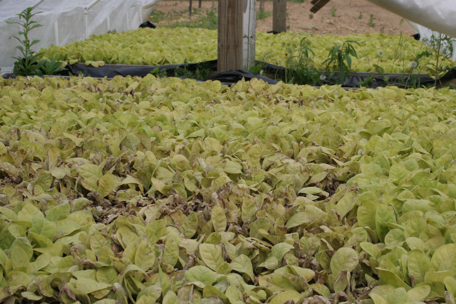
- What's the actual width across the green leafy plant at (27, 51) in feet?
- about 0.6 ft
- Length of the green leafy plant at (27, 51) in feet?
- about 1.3 ft
